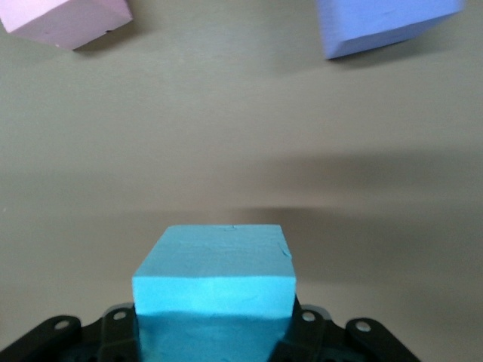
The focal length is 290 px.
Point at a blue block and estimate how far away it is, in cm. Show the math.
Location: (213, 286)
Edge pixels: (133, 293), (294, 293)
Span in pixels = 294 − 133 = 161 px
True span ≈ 6.2 cm
Distance = focal length × true span / span in pixels = 290 × 6.2 / 161 = 11.2 cm
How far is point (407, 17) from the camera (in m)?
0.161
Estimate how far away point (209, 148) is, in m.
0.261
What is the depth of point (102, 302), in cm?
32.3
